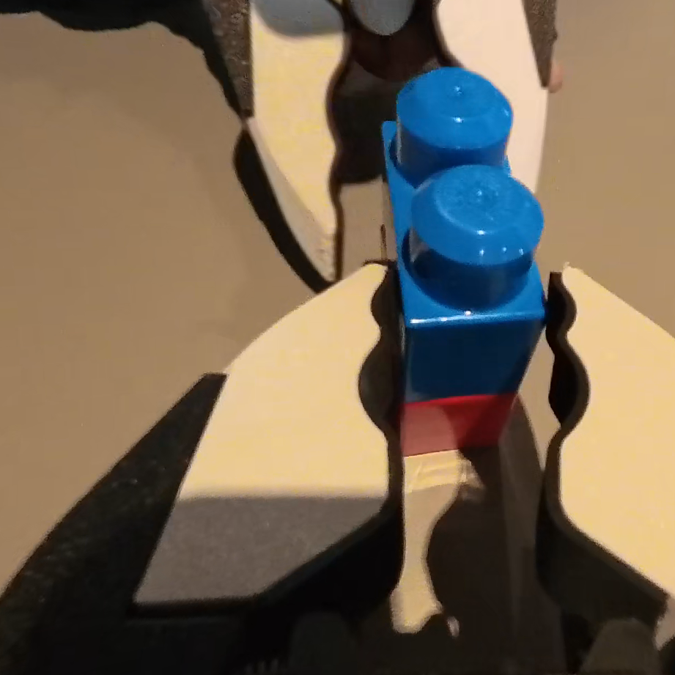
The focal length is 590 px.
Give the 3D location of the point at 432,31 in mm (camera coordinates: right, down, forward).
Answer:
(32, -96, 177)

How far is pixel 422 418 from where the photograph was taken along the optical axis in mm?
156

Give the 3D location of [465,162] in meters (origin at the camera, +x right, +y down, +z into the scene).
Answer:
(0.030, -0.039, 0.125)

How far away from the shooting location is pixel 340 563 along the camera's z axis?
0.071 metres

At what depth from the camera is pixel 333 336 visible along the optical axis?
0.103 metres

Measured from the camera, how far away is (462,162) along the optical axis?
12.6 centimetres

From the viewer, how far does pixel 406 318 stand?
0.120 m

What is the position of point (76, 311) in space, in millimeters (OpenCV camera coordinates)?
(-81, -10, 223)

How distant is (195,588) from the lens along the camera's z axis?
0.069 m

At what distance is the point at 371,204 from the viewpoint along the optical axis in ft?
0.793

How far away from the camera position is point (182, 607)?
6.8 centimetres

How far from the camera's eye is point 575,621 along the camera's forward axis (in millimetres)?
156
